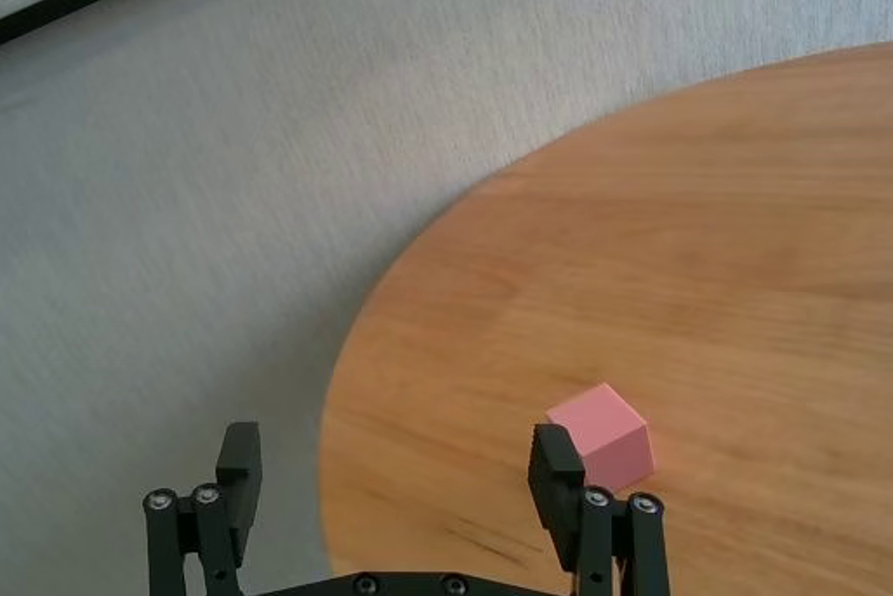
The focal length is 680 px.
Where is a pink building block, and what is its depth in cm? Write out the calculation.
Pixel: (607, 430)
Edges: (581, 394), (635, 482)
Size in pixels = √((635 − 581)² + (482 − 394)²) = 103 px
Real size ≈ 4.1 cm
Depth = focal length × real size / size in pixels = 680 × 4.1 / 103 = 27.1 cm
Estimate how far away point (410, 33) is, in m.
0.498
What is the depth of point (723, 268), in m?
0.372
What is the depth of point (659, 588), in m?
0.123
